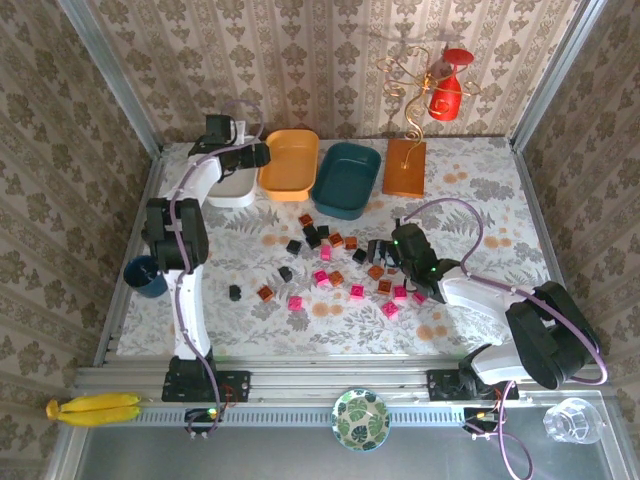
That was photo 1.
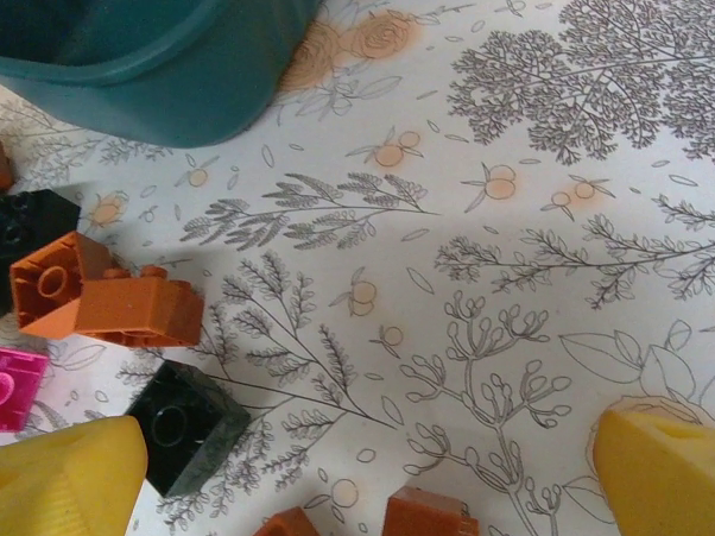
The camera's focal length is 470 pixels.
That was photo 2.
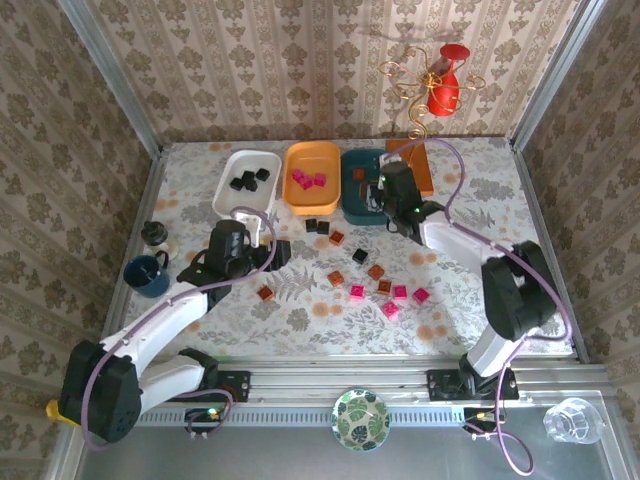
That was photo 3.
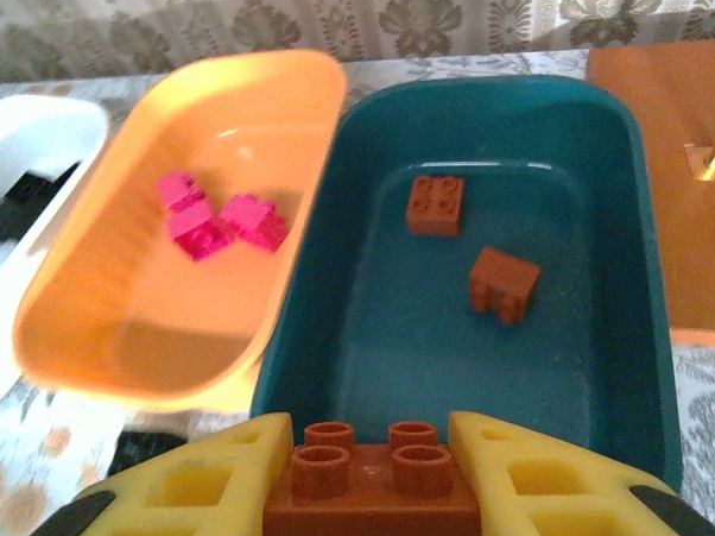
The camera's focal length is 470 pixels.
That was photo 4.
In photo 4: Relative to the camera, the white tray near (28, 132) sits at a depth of 15.9 in.
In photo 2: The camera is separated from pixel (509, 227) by 6.8 in.
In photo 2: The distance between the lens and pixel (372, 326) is 6.8 in.
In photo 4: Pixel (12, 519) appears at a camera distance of 10.7 in.
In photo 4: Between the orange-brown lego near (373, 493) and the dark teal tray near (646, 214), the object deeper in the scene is the dark teal tray.
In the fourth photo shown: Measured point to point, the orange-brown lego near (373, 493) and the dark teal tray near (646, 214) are 7.4 in apart.
